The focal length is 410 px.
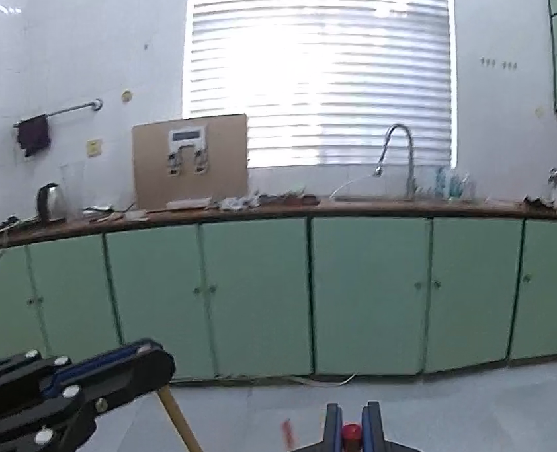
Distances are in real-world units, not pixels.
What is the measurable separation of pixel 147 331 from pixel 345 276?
878mm

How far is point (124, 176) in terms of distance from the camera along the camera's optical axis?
2085 millimetres

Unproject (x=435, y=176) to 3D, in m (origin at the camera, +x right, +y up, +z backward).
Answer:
(0.818, 0.285, -2.048)

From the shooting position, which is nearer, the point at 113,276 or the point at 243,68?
the point at 113,276

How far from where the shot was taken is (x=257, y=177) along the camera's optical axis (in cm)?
209.3

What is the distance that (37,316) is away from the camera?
1.67 metres

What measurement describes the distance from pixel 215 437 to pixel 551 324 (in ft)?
5.28

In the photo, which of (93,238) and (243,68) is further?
(243,68)

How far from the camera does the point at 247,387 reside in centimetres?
167.1

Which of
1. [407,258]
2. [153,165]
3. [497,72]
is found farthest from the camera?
[497,72]

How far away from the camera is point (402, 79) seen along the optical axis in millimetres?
1998

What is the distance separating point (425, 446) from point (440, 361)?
1.646 ft

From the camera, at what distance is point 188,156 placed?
5.788 ft

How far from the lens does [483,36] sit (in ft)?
6.33

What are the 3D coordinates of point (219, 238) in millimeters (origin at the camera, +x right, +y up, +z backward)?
(-232, -43, -1587)

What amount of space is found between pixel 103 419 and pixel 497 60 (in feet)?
8.77

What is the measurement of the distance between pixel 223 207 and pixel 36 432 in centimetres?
154.8

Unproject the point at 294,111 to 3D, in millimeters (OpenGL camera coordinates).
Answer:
(67, 593, -2042)

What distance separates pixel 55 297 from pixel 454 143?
83.69 inches

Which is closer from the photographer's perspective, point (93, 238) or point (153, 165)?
point (93, 238)

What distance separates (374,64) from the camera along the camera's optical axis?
2.00m

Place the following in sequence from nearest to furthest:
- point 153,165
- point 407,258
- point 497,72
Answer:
point 407,258 < point 153,165 < point 497,72

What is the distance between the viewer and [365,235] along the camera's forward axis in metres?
1.55
